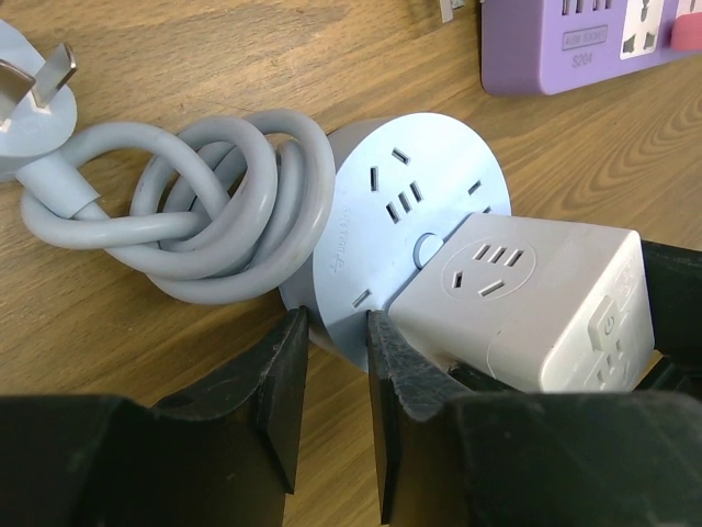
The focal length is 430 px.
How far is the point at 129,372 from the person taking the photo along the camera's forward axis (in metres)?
0.14

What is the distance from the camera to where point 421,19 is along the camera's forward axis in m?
0.18

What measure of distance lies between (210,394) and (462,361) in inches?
2.97

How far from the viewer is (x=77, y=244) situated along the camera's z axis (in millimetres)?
102

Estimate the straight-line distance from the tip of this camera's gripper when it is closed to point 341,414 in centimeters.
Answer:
6.2

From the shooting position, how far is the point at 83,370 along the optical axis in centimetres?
13.2

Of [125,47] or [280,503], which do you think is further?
[125,47]

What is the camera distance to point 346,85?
16.4 centimetres

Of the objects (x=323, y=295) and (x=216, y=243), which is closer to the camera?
(x=216, y=243)

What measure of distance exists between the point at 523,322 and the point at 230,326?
0.10 metres

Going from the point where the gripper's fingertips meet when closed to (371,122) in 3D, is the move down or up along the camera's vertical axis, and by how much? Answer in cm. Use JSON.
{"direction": "up", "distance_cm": 6.6}

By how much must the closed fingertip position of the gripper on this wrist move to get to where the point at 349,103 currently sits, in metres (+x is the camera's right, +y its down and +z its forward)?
(0.004, -0.081, 0.017)

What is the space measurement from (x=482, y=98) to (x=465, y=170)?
66 millimetres

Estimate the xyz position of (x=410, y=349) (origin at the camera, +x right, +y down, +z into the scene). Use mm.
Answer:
(14, 19, 103)

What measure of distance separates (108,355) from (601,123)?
11.24 inches

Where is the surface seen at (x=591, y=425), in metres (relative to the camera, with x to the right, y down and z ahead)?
(0.018, 0.012, 0.032)

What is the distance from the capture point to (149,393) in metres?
0.14

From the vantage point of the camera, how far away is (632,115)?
0.909 feet

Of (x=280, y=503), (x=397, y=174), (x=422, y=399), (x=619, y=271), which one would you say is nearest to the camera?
(x=422, y=399)

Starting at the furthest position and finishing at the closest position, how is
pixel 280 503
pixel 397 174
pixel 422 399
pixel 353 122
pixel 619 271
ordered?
1. pixel 353 122
2. pixel 397 174
3. pixel 619 271
4. pixel 280 503
5. pixel 422 399

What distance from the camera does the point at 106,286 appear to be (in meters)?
0.13

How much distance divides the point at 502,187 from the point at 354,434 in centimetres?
12.6

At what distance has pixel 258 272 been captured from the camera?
10.4 centimetres

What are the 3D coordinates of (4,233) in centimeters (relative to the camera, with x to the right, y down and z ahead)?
(-9.6, -1.0, 11.6)

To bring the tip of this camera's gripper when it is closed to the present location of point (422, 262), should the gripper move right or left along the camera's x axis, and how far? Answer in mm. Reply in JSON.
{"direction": "right", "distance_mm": 30}

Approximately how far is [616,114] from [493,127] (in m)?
0.12

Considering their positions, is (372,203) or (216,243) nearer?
(216,243)
